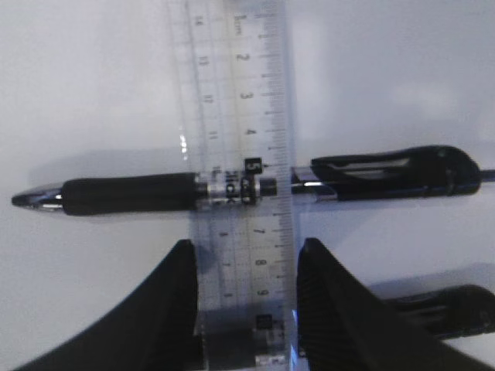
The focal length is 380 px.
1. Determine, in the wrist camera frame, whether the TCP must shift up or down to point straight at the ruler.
Up.
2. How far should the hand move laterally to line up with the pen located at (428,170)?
2.2 inches right.
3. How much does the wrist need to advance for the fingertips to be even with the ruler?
0.6 inches.
